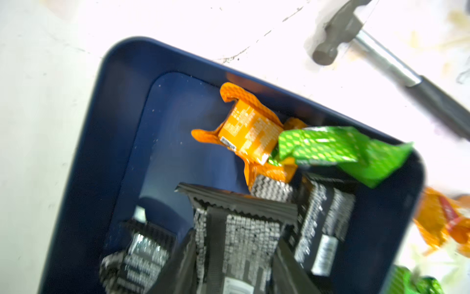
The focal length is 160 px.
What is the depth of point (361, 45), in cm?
13.5
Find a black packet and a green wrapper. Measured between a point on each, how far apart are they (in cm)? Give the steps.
Black packet: pixel (317, 237), depth ≈ 11.8 cm
Green wrapper: pixel (366, 157), depth ≈ 9.8 cm
Gap in the image plane ≈ 5.8 cm
Depth gap = 11.8 - 9.8 = 2.0 cm
Total distance = √(gap in the image plane² + depth gap²) = √(5.8² + 2.0²) = 6.1 cm
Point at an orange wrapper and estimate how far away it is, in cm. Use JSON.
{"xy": [248, 132], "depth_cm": 12.2}
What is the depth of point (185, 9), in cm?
13.5
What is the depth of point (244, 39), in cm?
13.9
